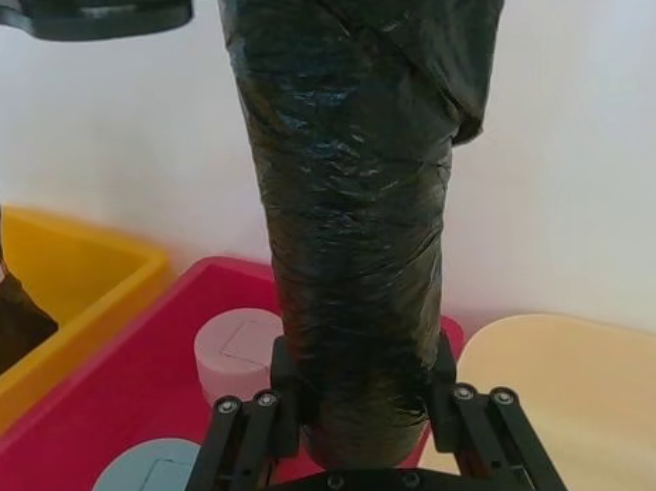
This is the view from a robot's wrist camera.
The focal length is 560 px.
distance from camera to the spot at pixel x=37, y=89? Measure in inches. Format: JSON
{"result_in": 14.8}
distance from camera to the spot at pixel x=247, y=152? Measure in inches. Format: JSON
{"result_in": 13.4}
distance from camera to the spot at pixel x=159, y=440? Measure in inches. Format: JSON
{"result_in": 9.2}
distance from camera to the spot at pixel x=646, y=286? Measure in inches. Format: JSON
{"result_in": 11.4}
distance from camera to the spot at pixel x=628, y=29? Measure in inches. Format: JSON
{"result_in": 9.2}
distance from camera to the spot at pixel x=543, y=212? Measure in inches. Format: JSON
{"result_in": 11.4}
